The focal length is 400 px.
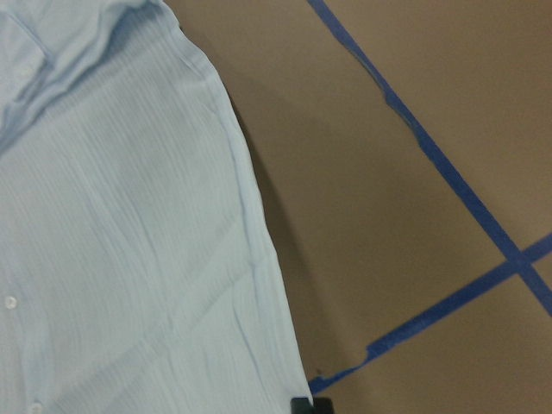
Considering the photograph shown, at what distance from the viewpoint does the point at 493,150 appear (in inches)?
10.52

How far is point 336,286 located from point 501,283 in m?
0.11

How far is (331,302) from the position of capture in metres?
0.28

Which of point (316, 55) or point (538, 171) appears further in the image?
point (316, 55)

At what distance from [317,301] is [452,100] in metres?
0.17

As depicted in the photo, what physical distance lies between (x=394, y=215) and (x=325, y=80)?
4.38 inches

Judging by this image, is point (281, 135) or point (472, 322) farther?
point (281, 135)

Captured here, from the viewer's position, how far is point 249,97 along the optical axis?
31.0 centimetres

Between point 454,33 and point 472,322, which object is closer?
point 472,322

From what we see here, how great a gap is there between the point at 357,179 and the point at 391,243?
0.05 m

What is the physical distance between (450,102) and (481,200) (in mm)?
71

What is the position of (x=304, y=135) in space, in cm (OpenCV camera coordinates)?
(2.1, -5.2, 29.7)

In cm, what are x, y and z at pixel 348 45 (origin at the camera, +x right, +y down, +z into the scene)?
(5.4, -12.0, 29.9)

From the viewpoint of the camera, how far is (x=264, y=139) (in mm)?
304

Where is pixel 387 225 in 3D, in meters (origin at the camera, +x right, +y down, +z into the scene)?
(0.078, 0.014, 0.280)

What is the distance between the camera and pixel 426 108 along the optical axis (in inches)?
11.05

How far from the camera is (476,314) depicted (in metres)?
0.26

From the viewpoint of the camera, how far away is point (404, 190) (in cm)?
27.9

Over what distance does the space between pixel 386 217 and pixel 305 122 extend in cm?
9.2

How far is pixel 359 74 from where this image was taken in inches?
11.50

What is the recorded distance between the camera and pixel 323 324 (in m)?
0.28
